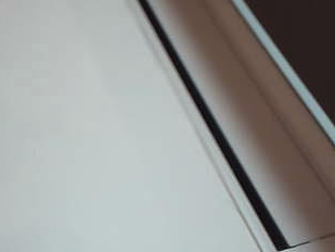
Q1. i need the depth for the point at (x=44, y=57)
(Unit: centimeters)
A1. 43.9 cm

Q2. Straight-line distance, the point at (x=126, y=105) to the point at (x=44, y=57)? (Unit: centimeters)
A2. 8.5 cm

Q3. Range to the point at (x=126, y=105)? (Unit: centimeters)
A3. 44.1 cm

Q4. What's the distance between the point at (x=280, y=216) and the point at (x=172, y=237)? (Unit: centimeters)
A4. 10.8 cm

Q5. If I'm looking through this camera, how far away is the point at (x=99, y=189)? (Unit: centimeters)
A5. 37.4 cm

